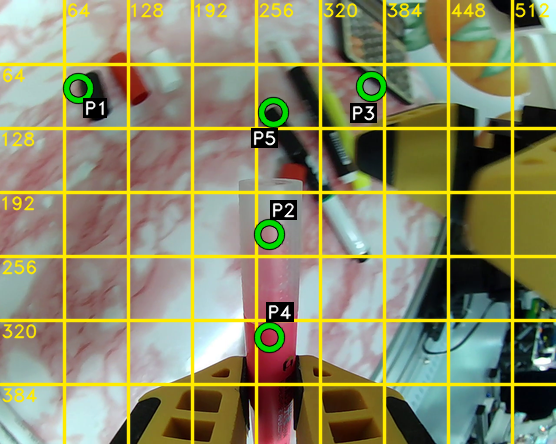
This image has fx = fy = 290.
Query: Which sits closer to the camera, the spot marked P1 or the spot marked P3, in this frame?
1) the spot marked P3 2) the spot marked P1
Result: 2
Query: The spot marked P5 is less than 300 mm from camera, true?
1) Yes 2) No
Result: 1
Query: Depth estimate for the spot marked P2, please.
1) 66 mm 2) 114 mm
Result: 1
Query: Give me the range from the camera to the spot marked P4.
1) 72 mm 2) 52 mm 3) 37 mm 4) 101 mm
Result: 1
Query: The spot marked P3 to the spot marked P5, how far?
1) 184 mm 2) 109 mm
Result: 1
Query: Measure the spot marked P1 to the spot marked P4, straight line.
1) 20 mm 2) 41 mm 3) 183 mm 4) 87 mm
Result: 3
